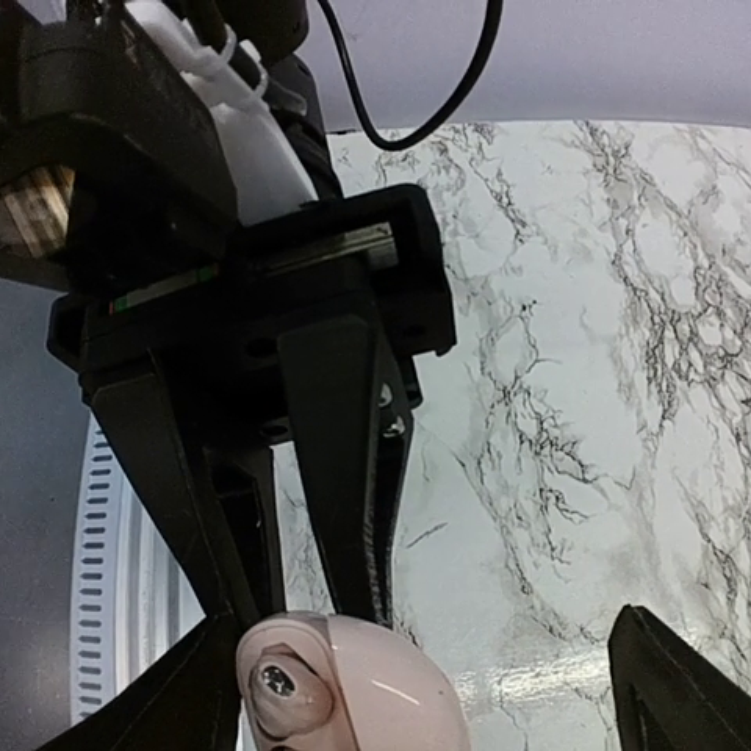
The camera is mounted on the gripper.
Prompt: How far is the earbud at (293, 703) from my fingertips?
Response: Close to 2.8 cm.

